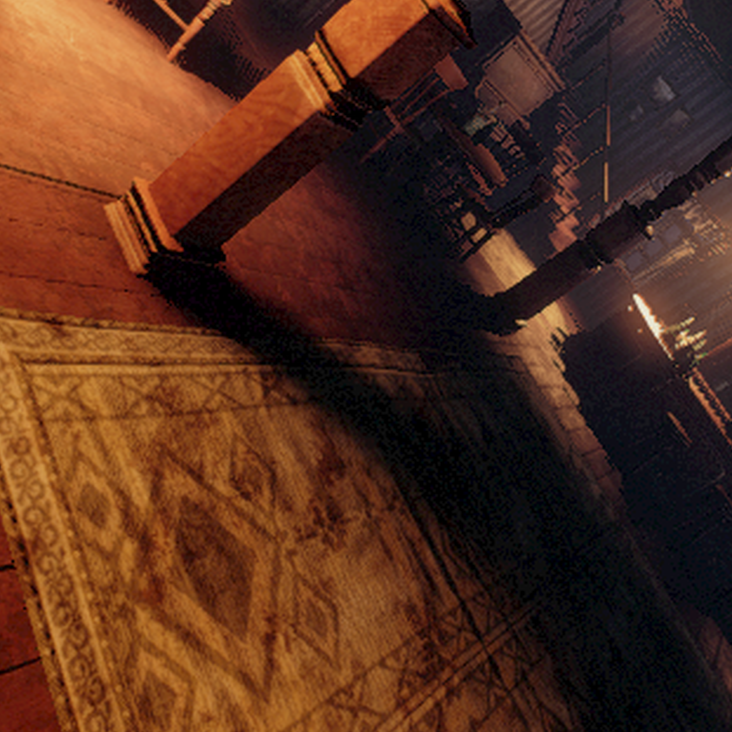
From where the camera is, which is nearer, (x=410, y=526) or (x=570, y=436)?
(x=410, y=526)

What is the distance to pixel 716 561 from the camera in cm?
812

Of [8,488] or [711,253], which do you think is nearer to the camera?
[8,488]

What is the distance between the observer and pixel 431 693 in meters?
3.15

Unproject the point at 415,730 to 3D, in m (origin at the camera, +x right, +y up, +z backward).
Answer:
(0.20, -1.32, -2.95)

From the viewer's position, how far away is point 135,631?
2.26 metres

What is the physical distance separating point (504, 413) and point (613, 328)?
13.2 feet

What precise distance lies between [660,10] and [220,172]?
1084 cm

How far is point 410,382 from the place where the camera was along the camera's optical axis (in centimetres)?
471

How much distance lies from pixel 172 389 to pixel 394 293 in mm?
2782

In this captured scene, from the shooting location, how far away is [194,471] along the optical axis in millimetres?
2791

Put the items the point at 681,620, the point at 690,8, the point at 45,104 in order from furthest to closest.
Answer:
1. the point at 690,8
2. the point at 681,620
3. the point at 45,104

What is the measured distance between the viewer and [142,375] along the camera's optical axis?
2.85m

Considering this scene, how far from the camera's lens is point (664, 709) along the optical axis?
4.92 m

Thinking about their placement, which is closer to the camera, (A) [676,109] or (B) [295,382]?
(B) [295,382]

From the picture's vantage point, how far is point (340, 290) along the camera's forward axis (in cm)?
474

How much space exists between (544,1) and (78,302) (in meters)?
8.38

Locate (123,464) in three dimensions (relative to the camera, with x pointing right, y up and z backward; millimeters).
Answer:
(-767, -299, -2552)

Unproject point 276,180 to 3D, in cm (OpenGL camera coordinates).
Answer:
(-36, 78, -309)

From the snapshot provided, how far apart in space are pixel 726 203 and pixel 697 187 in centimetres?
506

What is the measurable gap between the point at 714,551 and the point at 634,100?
700 cm

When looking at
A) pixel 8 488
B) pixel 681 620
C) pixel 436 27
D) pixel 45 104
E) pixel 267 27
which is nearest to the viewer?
pixel 8 488

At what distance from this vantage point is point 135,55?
4335mm
